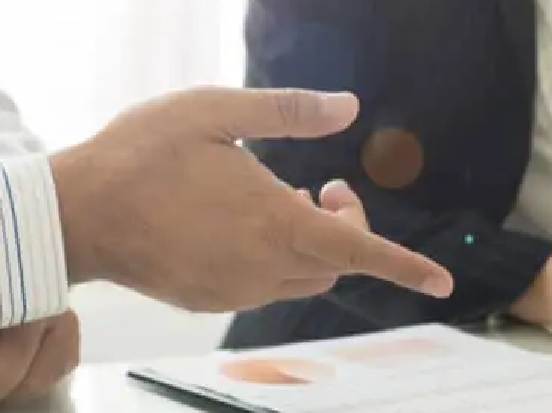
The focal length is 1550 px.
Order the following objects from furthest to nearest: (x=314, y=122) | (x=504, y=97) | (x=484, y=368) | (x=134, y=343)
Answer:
(x=134, y=343)
(x=504, y=97)
(x=484, y=368)
(x=314, y=122)

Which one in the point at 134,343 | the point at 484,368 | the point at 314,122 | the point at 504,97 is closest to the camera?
the point at 314,122

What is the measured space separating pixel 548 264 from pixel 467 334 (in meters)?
0.11

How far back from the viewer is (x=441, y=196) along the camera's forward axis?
1129mm

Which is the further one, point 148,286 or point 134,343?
point 134,343

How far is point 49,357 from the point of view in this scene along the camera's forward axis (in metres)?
0.76

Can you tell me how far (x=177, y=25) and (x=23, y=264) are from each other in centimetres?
107

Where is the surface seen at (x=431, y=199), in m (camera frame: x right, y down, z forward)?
(0.11, 0.00, 1.13)

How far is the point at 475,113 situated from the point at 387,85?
0.07 meters

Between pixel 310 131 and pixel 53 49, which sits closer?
pixel 310 131

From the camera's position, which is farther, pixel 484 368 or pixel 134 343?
pixel 134 343

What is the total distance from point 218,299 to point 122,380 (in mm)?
164

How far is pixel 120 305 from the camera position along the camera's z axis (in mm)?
1447

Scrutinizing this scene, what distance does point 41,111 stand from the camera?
1.71 metres

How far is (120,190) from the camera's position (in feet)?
2.12

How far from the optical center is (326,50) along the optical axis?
3.70 ft

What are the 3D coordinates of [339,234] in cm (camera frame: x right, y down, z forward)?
(3, 1, 65)

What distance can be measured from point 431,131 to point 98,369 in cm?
38

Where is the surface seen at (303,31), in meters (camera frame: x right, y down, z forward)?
(0.02, -0.13, 1.12)

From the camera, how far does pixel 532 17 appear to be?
3.66 ft

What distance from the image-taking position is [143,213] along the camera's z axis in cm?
64

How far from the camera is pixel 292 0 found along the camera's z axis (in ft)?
3.71

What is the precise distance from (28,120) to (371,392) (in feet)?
3.33
